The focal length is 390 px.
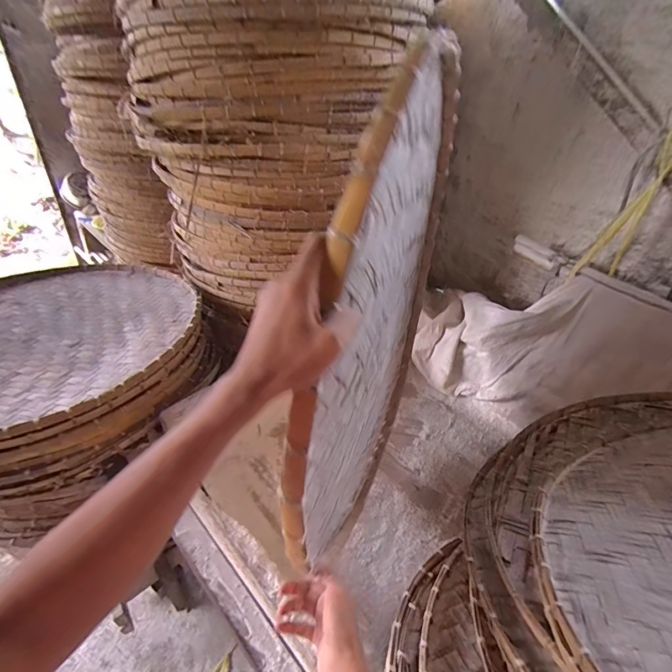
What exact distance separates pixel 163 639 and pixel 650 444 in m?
1.394

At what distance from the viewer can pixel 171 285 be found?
114.8 centimetres

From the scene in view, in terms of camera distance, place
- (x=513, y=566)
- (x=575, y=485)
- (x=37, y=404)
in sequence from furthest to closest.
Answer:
1. (x=37, y=404)
2. (x=575, y=485)
3. (x=513, y=566)

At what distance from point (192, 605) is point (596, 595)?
48.29 inches

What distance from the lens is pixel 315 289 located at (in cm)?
29.2

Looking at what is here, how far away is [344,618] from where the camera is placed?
0.428m

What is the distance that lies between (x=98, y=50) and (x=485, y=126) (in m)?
1.234

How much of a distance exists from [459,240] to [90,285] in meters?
1.176

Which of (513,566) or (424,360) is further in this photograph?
(424,360)

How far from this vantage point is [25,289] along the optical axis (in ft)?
3.610

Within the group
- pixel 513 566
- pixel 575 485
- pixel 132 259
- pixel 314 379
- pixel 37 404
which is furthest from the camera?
pixel 132 259

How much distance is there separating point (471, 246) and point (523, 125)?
373 millimetres

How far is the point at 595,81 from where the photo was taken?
0.867 metres

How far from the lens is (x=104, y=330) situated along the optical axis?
3.297ft

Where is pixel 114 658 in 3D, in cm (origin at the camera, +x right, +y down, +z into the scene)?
(-64.1, 93.4, 113.5)

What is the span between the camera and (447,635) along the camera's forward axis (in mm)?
606

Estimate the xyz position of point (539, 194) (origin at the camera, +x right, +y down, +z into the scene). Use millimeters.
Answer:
(580, -403, 1119)

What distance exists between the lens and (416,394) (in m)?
1.107

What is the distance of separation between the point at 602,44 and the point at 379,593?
1.269m

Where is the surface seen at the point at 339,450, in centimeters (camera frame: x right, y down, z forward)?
(0.4, 13.5, 46.3)

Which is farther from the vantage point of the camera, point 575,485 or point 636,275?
point 636,275

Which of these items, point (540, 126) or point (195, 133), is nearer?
point (195, 133)

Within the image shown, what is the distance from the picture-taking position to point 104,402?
29.97 inches
